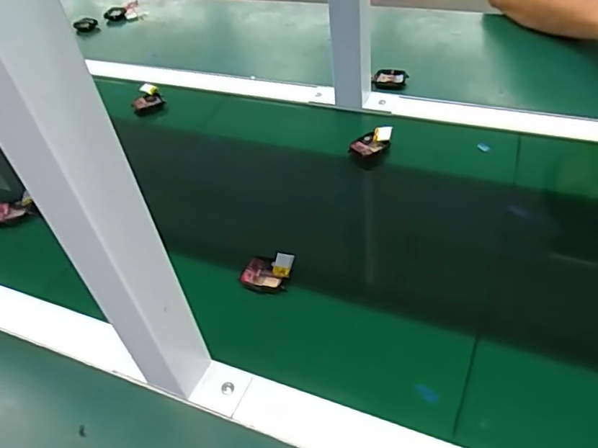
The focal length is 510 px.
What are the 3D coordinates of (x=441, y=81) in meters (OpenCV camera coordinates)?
(0.206, -0.206, 0.744)

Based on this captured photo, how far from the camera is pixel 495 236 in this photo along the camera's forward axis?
2.050ft

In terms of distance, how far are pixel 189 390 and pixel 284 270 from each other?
0.448 ft

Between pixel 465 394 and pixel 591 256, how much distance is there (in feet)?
0.91

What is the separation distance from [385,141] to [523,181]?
16.5 centimetres

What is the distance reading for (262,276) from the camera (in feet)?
1.63

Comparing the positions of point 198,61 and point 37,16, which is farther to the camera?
point 198,61

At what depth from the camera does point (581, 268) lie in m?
0.57

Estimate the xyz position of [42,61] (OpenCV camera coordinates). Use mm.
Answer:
(-113, -72, 226)

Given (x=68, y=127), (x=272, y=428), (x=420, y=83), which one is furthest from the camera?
(x=420, y=83)

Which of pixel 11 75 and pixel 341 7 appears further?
pixel 341 7

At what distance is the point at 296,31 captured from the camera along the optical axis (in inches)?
35.22

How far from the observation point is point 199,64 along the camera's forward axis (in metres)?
0.87

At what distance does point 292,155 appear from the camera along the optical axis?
68.7 centimetres

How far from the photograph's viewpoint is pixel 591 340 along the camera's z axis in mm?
570

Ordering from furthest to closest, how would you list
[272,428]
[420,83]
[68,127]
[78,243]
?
1. [420,83]
2. [272,428]
3. [78,243]
4. [68,127]

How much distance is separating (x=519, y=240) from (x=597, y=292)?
0.322 ft

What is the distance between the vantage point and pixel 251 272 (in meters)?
0.49

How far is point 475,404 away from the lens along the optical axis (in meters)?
0.39

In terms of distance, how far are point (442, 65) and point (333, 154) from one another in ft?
0.79

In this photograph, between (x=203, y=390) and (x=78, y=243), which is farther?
(x=203, y=390)

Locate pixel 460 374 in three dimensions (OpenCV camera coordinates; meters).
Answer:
(0.129, 0.119, 0.408)

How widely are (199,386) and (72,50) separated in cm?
27.9
